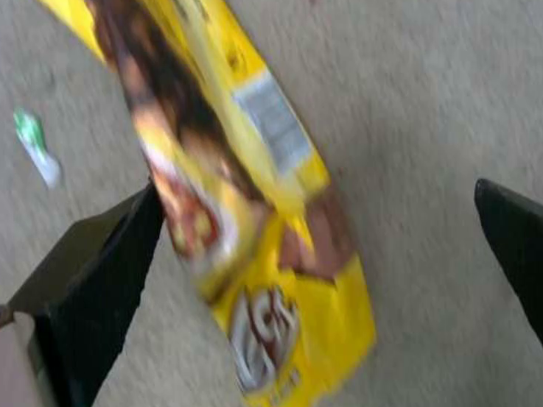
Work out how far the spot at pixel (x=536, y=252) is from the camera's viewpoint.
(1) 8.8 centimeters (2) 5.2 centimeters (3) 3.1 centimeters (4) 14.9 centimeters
1
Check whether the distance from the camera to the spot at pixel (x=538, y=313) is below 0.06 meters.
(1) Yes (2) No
2
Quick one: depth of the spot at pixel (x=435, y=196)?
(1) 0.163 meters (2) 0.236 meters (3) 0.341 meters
1
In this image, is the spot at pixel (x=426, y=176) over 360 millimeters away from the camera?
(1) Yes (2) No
2
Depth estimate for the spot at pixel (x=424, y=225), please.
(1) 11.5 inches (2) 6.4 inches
2
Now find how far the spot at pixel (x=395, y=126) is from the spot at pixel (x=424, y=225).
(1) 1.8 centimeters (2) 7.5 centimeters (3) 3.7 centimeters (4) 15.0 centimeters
3
